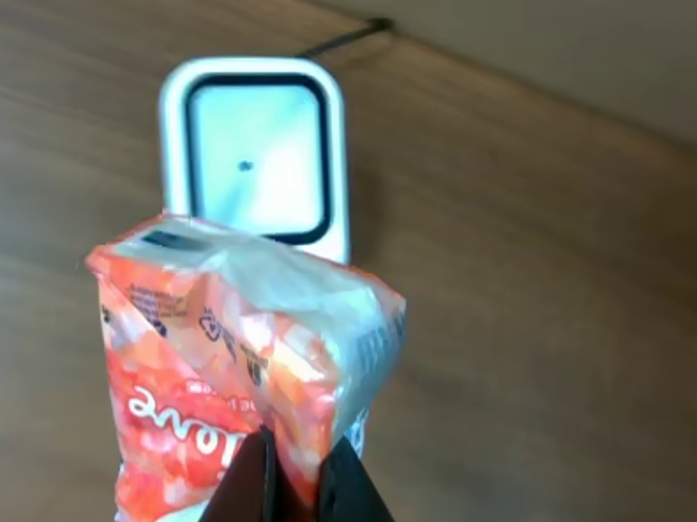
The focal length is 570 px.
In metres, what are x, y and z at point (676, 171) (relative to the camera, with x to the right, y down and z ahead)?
(0.249, -0.068, 0.456)

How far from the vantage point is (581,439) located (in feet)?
1.254

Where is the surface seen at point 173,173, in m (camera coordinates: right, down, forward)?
(-0.085, -0.042, 0.270)

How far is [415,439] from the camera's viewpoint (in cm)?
35.0

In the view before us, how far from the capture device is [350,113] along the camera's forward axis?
0.386m

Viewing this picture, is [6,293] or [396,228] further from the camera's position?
[396,228]

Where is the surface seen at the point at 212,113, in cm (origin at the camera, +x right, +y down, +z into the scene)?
(-6.6, -7.2, 27.3)

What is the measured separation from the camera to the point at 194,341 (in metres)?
0.093

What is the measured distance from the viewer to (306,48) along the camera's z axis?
0.388 metres

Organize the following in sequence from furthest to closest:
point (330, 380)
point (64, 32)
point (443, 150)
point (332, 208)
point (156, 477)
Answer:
point (443, 150) → point (64, 32) → point (332, 208) → point (156, 477) → point (330, 380)

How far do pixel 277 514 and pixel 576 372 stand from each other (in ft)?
1.152

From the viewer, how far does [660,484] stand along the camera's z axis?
391 mm

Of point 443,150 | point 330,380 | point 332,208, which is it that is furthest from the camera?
point 443,150

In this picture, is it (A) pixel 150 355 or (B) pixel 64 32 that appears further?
(B) pixel 64 32

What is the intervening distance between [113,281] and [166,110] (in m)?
0.192

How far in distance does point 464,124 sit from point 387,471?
0.783 feet

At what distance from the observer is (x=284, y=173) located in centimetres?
28.5

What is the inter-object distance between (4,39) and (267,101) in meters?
0.187

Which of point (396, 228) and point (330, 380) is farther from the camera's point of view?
point (396, 228)

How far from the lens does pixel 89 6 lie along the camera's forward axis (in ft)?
1.149

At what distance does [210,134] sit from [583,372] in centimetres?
28.6

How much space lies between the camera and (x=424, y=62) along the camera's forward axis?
412 mm

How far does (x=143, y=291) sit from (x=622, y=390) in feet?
1.254
